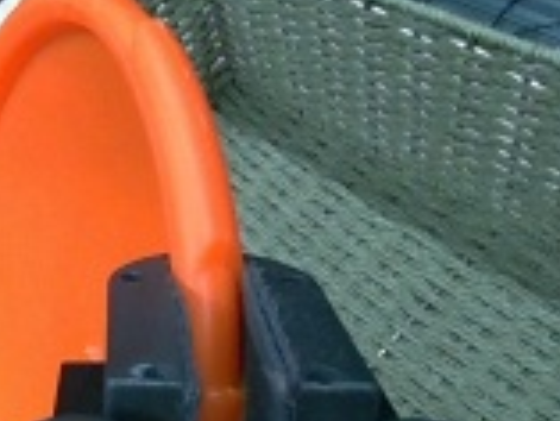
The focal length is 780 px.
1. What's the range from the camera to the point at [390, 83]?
0.399m.
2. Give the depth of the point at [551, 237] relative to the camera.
0.401m.
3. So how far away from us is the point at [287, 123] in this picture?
0.477m.
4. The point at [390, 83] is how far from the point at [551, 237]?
0.106m.
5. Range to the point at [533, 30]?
1.479m.
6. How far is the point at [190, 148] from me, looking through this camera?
0.112m.
